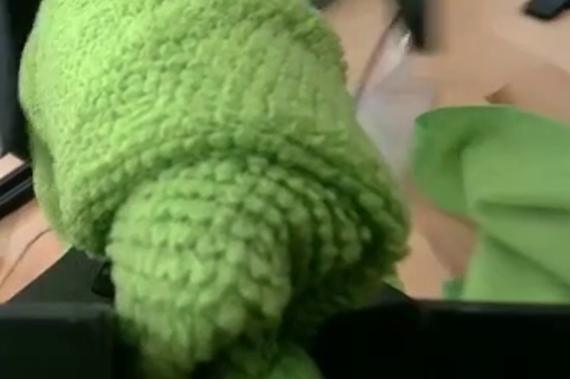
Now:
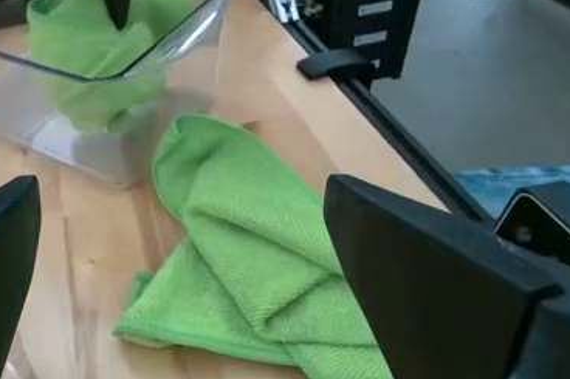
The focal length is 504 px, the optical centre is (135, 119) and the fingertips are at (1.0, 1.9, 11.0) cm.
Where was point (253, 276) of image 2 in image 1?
out of view
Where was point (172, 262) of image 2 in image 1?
[478, 262]
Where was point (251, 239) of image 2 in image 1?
out of view
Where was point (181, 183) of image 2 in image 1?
[450, 181]
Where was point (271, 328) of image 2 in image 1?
out of view
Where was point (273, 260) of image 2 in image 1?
out of view
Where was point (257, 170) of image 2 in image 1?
[536, 143]
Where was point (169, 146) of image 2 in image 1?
[418, 150]
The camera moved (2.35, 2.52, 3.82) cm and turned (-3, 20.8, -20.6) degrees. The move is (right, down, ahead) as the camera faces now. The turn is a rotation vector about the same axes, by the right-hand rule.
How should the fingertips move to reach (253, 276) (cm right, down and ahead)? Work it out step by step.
Match in image 1: out of view, so can't triangulate
Estimated depth ≈ 24.9 cm
Right of the camera = (x - centre x) × depth / focal length = (253 - 135) × 24.9 / 504 = 5.8 cm
Down from the camera = (y - centre y) × depth / focal length = (276 - 119) × 24.9 / 504 = 7.8 cm
From the fingertips = (right, down, depth) - fingertips = (5.8, 7.8, 24.9) - (1.0, 1.9, 11.0) = (4.8, 5.9, 13.9) cm
Between the fingers? no
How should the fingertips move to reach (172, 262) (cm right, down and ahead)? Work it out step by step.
Match in image 1: (478, 262)
Lens distortion: small, but there's too little parallax to triangulate reliably
Estimated depth ≈ 27.8 cm
Right of the camera = (x - centre x) × depth / focal length = (172 - 135) × 27.8 / 504 = 2.0 cm
Down from the camera = (y - centre y) × depth / focal length = (262 - 119) × 27.8 / 504 = 7.9 cm
From the fingertips = (right, down, depth) - fingertips = (2.0, 7.9, 27.8) - (1.0, 1.9, 11.0) = (1.0, 6.0, 16.8) cm
Between the fingers? no
